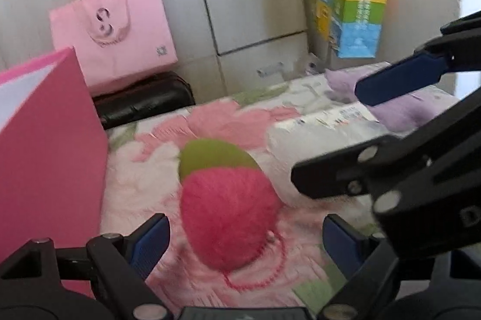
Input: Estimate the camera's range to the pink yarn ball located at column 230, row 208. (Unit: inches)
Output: Approx. 6.5 in
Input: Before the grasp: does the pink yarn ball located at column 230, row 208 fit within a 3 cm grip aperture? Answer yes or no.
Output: No
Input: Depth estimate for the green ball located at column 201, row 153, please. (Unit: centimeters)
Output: Approx. 20.8 cm
